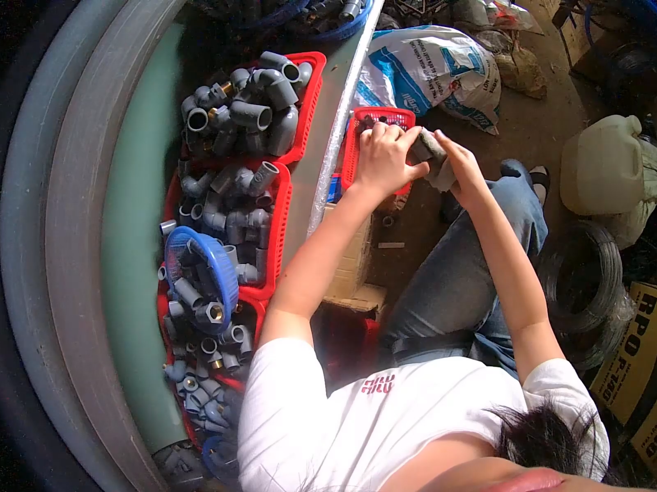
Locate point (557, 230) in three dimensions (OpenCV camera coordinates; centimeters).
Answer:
(104.1, -8.0, 79.9)

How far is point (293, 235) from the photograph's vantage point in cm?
41.0

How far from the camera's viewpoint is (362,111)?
2.430ft

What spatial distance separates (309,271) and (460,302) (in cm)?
26.6

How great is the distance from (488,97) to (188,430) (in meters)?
1.540

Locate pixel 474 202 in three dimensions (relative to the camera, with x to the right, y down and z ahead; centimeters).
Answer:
(21.9, -6.8, 33.3)

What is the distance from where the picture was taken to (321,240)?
1.168ft

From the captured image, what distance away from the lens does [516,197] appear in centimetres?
32.4

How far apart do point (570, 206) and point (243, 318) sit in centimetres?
135.0

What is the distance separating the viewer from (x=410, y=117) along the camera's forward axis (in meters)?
0.706

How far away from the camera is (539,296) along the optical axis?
0.276 m

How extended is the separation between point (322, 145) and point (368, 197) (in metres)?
0.122

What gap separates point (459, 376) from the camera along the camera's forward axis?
255 millimetres

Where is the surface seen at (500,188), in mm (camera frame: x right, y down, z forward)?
(294, -104, 355)

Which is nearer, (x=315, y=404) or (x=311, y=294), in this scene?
(x=315, y=404)

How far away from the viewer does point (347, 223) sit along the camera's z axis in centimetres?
35.9

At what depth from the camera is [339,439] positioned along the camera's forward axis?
176mm

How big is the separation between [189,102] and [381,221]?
84.3cm

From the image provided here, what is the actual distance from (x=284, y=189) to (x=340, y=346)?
2.053ft
